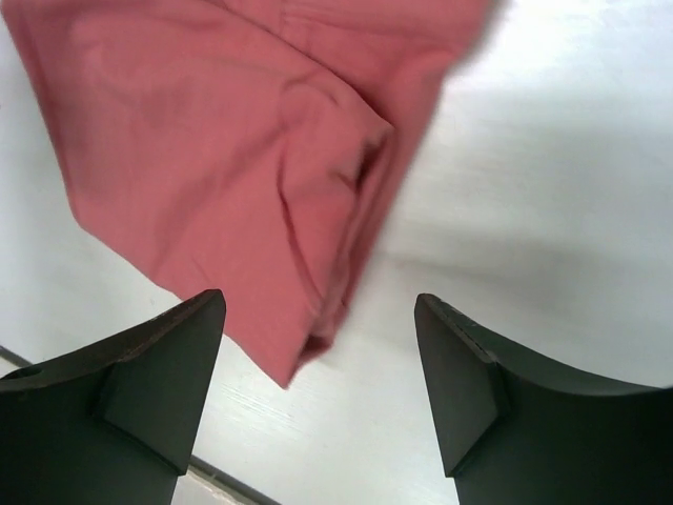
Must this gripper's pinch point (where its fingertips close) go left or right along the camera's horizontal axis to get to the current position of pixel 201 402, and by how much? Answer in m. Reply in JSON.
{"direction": "left", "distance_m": 0.037}

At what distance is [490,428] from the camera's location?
8.2cm

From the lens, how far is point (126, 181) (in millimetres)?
299

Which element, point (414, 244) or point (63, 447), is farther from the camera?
point (414, 244)

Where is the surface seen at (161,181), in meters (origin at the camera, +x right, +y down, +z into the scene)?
(-0.121, -0.053, 0.283)

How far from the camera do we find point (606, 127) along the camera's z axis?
16.6 cm

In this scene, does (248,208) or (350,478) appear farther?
(350,478)

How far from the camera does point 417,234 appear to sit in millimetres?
231

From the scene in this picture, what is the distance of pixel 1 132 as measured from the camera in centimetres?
41.4

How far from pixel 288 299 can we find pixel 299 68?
126mm

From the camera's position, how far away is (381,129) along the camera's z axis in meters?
0.189

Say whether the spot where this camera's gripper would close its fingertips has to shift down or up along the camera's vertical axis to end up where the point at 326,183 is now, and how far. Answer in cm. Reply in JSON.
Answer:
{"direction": "up", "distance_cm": 5.4}

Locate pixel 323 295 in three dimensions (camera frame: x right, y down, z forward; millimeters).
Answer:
(-8, 20, 231)

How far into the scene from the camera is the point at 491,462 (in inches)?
3.21

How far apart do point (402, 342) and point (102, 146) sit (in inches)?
9.96

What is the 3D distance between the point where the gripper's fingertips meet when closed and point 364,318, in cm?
12.9

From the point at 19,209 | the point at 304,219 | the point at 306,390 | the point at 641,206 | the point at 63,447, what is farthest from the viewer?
the point at 19,209

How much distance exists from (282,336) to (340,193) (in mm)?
104

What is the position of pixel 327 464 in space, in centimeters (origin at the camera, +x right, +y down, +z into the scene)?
(-0.8, 18.0, 35.9)

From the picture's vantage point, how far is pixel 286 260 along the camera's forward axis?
0.775 ft

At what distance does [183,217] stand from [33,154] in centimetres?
23.8

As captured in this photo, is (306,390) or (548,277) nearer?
(548,277)

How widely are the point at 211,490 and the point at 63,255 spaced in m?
0.314

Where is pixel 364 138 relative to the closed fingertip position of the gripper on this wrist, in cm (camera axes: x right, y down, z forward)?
(1.9, -7.1, 3.7)

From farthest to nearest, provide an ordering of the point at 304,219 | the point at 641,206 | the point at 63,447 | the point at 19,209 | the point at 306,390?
the point at 19,209
the point at 306,390
the point at 304,219
the point at 641,206
the point at 63,447

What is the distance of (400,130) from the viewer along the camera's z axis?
0.668 ft

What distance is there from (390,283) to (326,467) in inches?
8.08
